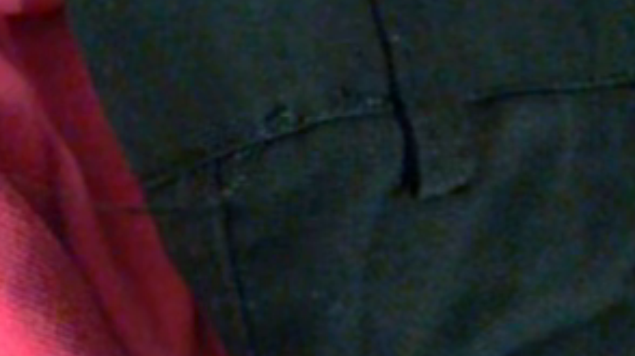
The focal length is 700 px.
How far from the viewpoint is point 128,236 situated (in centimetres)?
10.4

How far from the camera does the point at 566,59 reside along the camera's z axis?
0.136m

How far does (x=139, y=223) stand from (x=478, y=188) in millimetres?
59

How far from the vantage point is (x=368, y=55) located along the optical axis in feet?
0.400

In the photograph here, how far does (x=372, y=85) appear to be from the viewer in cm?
12.1

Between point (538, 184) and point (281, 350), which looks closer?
point (281, 350)

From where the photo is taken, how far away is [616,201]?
0.440 feet

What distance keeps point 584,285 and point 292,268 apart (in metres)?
0.057

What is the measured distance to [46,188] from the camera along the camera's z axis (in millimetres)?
96

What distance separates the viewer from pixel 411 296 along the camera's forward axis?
0.388ft

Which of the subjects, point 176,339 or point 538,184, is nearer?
point 176,339

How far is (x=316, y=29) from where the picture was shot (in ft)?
0.389

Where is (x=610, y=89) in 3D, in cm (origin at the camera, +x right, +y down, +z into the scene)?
(5.7, -1.7, 13.7)

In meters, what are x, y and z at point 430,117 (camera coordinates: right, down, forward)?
(0.020, -0.010, 0.124)

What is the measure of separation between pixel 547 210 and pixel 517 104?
0.020 metres

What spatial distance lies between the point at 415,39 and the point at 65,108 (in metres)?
0.060

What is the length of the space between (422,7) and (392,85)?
0.053 ft

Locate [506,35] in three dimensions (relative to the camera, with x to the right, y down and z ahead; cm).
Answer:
(3.5, -2.7, 13.3)

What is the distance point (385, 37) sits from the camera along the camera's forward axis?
124mm

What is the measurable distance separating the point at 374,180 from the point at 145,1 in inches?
1.81
